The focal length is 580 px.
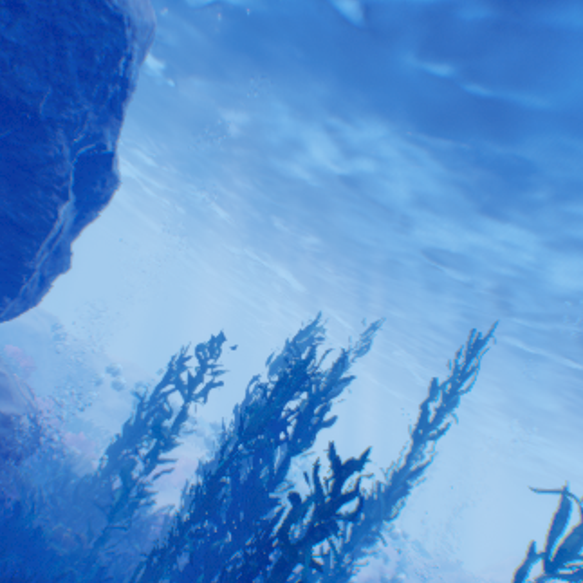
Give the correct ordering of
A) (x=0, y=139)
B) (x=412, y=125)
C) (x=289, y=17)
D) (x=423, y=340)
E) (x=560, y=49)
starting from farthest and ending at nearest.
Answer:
1. (x=423, y=340)
2. (x=412, y=125)
3. (x=289, y=17)
4. (x=560, y=49)
5. (x=0, y=139)

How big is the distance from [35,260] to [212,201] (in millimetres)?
21026

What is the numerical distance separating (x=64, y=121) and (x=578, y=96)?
8.52 metres

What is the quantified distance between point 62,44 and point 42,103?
2.87 ft

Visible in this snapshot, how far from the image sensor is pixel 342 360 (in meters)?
9.93

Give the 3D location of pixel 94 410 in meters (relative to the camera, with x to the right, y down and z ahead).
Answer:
(-10.22, 6.21, 28.54)

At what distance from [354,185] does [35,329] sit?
1714cm

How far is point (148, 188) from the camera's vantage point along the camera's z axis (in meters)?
36.4

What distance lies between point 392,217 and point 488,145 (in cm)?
617

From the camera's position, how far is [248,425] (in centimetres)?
856

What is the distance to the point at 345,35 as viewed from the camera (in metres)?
12.7

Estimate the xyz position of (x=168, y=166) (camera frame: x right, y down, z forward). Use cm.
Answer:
(-627, -608, 2934)

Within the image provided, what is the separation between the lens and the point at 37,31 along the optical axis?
824cm

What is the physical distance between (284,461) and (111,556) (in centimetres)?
524

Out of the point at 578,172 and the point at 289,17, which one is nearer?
the point at 578,172

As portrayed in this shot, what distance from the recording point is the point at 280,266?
34.2 meters

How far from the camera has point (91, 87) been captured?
915 centimetres

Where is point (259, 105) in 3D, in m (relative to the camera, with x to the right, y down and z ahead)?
(-1.05, -5.37, 17.73)

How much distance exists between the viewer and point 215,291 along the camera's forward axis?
62.2 metres

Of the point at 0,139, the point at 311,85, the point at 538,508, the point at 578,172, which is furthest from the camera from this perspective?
the point at 538,508

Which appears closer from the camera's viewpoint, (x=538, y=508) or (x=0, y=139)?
(x=0, y=139)

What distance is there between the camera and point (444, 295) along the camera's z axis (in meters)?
22.7

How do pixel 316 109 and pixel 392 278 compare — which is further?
pixel 392 278
